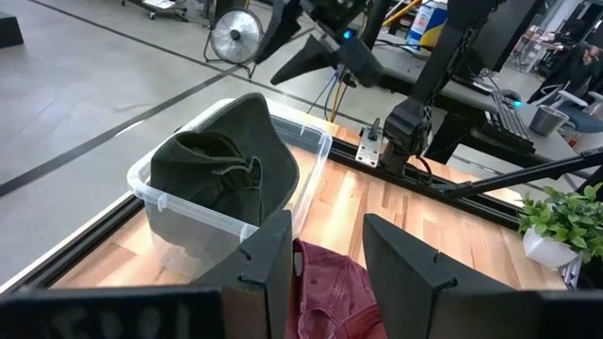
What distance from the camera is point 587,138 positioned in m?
2.92

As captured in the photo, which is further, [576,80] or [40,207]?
[576,80]

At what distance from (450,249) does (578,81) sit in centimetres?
381.1

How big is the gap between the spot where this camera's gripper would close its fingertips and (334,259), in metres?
0.37

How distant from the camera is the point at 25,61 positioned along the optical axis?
2.23 meters

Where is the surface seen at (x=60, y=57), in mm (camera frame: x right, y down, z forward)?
(-1941, -910, 2403)

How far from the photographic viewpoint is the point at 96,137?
70.07 inches

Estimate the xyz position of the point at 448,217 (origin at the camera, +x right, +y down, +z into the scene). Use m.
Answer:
(0.319, 0.100, 0.674)

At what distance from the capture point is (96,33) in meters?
2.96

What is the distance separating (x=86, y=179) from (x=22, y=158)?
34.4 cm

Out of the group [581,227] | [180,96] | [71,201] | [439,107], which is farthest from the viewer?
[180,96]

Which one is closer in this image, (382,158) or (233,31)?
(382,158)

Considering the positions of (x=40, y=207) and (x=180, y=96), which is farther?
(x=180, y=96)

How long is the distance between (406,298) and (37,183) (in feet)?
6.12

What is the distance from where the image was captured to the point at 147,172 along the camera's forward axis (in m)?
0.35

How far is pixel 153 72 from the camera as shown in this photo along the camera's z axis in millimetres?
2597

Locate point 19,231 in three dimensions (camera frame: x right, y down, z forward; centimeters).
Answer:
(-115.3, 24.0, 122.1)

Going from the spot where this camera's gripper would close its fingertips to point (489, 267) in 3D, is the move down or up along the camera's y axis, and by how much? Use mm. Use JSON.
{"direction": "down", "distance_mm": 163}

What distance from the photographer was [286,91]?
9.430 ft

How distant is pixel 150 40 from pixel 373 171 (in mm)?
3214

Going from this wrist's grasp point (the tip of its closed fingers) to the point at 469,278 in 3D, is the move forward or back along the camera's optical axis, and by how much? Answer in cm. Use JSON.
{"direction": "back", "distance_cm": 4.7}

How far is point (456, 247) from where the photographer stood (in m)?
0.60

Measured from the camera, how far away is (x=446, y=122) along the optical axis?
1007 millimetres

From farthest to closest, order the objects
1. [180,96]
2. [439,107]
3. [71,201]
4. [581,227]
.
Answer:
[180,96] > [71,201] > [439,107] > [581,227]

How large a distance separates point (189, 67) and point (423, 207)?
2.79 meters

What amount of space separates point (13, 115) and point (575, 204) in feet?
8.28

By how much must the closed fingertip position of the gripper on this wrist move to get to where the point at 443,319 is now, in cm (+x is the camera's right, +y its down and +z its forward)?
(1.6, 0.9, -5.2)
